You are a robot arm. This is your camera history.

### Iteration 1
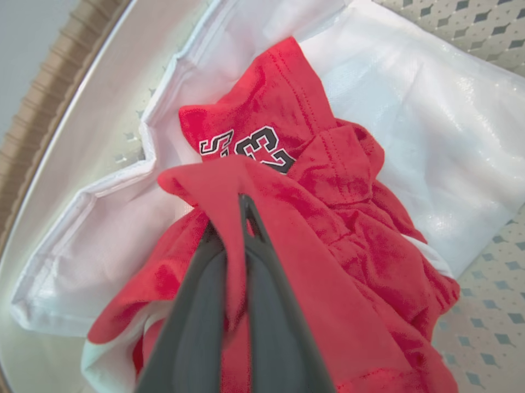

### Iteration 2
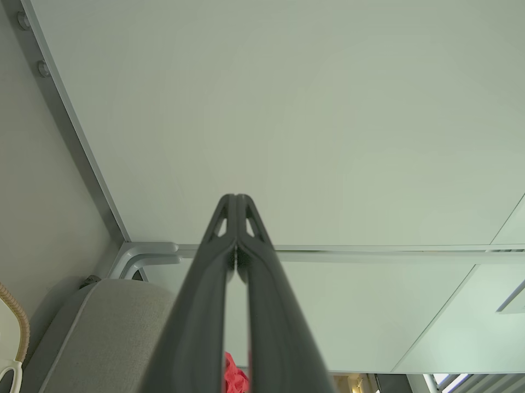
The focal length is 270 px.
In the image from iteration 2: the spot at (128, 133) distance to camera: 62 centimeters
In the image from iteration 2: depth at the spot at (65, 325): 57 centimeters
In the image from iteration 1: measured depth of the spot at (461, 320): 15 centimeters
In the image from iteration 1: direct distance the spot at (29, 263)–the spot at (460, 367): 21 centimeters
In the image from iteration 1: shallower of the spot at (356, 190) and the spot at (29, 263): The spot at (29, 263)
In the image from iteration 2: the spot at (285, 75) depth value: 58 centimeters
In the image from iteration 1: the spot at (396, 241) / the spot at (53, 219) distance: 18 centimeters
